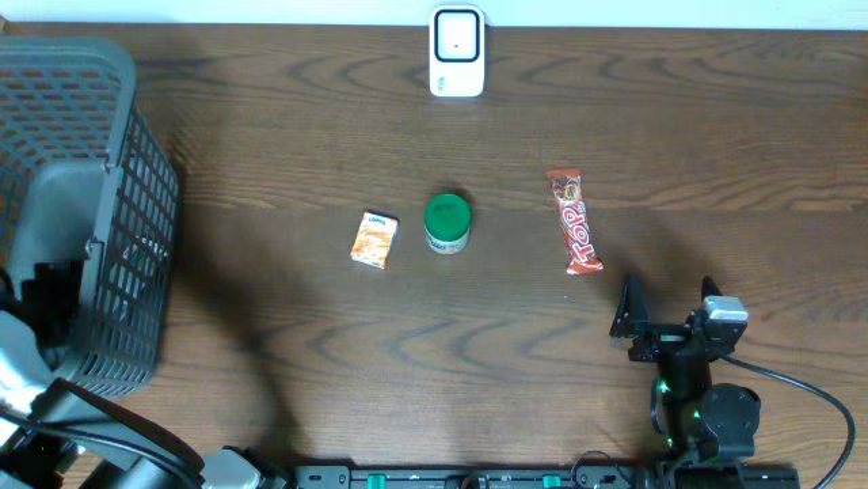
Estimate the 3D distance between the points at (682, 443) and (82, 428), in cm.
56.4
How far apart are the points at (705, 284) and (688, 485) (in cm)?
24.8
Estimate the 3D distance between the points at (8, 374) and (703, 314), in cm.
71.9
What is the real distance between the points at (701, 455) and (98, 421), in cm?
54.5
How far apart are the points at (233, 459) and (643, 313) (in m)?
0.481
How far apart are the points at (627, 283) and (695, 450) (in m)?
0.200
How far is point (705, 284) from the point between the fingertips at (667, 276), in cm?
4.8
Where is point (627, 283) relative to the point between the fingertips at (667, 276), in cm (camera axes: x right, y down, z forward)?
-5.3, 0.8, -0.9
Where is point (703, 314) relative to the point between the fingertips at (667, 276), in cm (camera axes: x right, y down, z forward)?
4.6, 4.7, 0.5
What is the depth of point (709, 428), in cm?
59.2
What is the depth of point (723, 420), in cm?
58.9
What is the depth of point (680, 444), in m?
0.660
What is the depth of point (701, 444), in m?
0.622
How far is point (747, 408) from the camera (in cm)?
59.4
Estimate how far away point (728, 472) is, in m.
0.649
